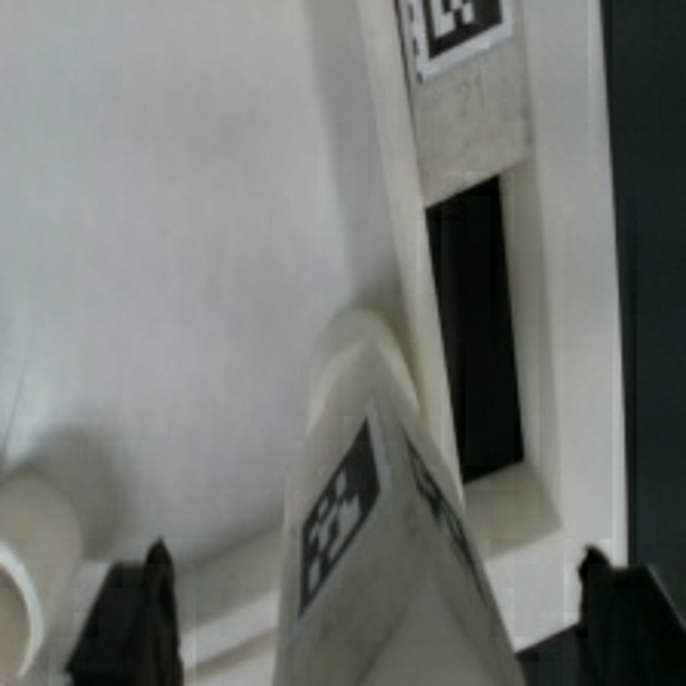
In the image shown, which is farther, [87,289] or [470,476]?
[470,476]

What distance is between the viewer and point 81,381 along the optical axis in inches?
6.19

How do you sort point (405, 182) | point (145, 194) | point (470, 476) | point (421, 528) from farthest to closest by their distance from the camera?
point (470, 476) > point (145, 194) > point (405, 182) > point (421, 528)

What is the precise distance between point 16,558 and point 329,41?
0.410 feet

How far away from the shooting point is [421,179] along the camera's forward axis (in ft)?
0.43

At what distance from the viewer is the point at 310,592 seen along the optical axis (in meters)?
0.09

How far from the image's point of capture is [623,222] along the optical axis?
0.17 metres

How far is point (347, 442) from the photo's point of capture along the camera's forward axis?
0.11m

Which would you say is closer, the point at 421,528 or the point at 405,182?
the point at 421,528

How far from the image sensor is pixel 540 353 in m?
0.15

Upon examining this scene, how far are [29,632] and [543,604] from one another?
0.525 ft

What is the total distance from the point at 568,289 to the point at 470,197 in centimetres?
3.7

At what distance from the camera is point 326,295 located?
0.16 metres

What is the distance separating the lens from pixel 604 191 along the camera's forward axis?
0.13 m

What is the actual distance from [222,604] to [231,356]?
0.04 m

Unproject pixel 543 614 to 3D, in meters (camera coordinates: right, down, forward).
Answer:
(0.061, 0.048, 0.151)

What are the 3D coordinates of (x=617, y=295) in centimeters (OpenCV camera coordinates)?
(7.6, -0.7, 13.7)

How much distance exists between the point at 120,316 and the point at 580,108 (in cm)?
14.0

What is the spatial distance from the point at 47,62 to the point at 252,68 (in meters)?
0.06

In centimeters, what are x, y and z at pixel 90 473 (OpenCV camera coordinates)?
(-8.6, 2.5, 16.2)

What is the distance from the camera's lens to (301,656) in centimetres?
7.9

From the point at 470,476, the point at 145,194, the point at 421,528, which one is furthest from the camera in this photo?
the point at 470,476

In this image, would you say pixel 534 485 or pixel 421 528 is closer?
pixel 421 528
